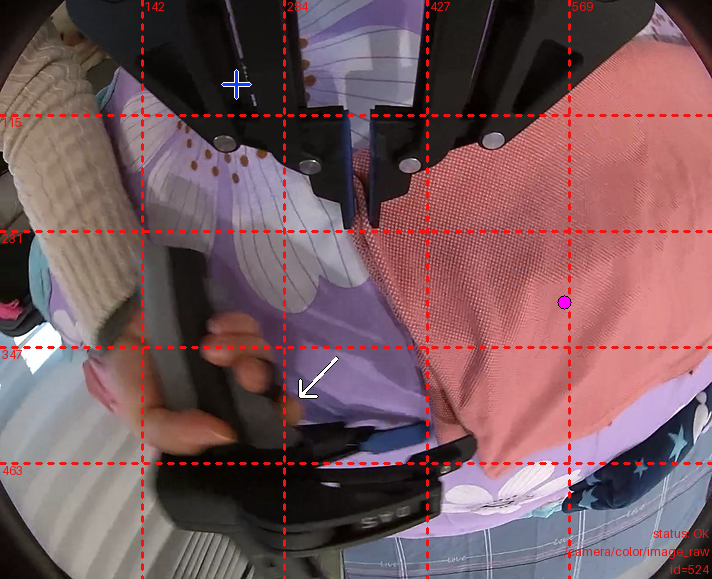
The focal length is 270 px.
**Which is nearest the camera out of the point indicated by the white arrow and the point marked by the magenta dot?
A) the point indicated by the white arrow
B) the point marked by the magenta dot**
B)

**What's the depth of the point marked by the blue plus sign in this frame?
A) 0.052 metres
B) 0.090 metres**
A)

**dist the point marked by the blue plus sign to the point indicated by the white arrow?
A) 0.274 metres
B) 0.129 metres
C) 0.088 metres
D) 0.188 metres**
D)

